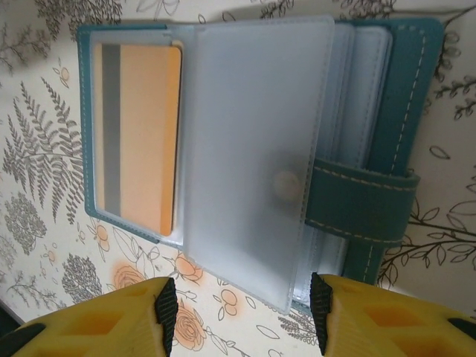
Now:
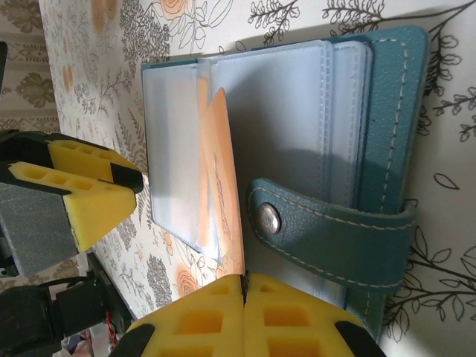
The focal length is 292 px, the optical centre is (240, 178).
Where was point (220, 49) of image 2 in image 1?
[200, 18]
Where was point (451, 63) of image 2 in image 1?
[452, 55]
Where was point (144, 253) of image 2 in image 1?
[59, 255]
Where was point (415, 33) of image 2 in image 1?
[433, 24]
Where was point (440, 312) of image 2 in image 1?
[426, 261]
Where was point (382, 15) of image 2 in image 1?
[394, 8]
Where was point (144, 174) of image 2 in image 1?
[67, 158]
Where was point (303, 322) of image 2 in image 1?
on the gripper
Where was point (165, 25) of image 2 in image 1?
out of view
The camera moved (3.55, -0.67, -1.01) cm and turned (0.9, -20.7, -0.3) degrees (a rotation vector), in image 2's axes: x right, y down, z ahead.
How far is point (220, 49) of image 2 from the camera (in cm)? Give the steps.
Same point in image 1: (200, 18)
Lens distortion: small
With the camera's turn undone = (200, 18) rotated by (-0.9, 20.7, 0.3) degrees = (308, 21)
Shift in x = 308 − 220 = 88 px
Pixels from centre = 308 − 240 = 68 px
Depth = (focal length × move right − pixels from centre × move ahead) ÷ shift = (292 × 3.55 − 68 × (-1.01)) ÷ 88 = (1036.6 − (-68.68)) ÷ 88 = 1105.28 ÷ 88 = 12.6 cm
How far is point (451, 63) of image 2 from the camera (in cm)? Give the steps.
Same point in image 1: (452, 55)
Lens distortion: small
With the camera's turn undone = (452, 55) rotated by (-0.9, 20.7, 0.3) degrees = (682, 6)
Shift in x = 682 − 451 = 231 px
Pixels from centre = 682 − 240 = 442 px
Depth = (focal length × move right − pixels from centre × move ahead) ÷ shift = (292 × 3.55 − 442 × (-1.01)) ÷ 231 = (1036.6 − (-446.42)) ÷ 231 = 1483.02 ÷ 231 = 6.4 cm
